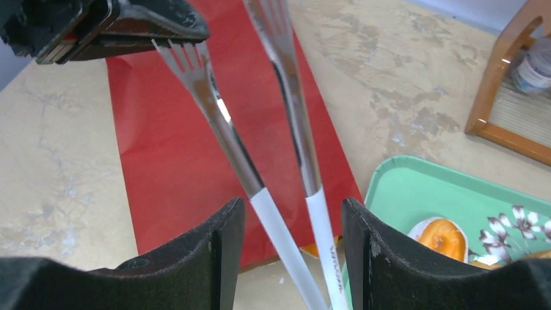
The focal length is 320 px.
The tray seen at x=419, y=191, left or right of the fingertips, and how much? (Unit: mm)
Roughly 155 mm to the right for the tray seen at x=419, y=191.
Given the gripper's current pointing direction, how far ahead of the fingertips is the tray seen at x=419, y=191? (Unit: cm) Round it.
Still 15 cm.
